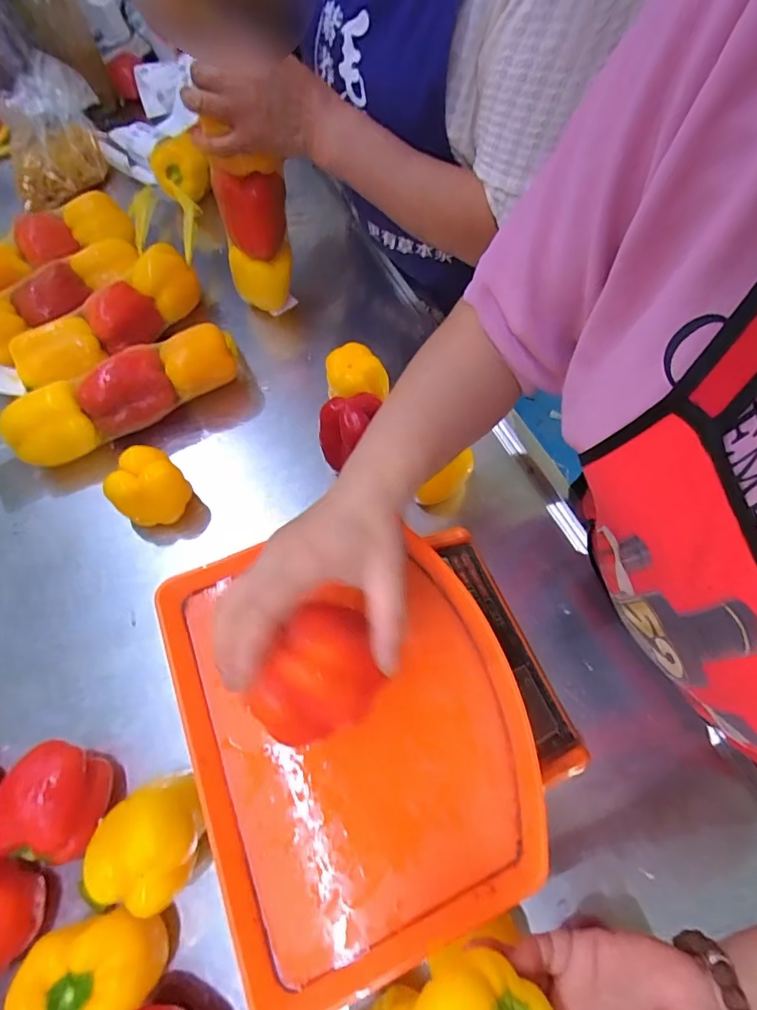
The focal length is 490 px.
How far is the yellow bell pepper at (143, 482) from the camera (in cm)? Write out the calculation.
Opposite edges: (118, 458), (181, 522)
Physical span ≈ 9.3 cm
Span in the image = √((181 - 118)² + (522 - 458)²) = 90 px
Distance = focal length × physical span / span in the image = 490 × 9.3 / 90 = 50.6 cm
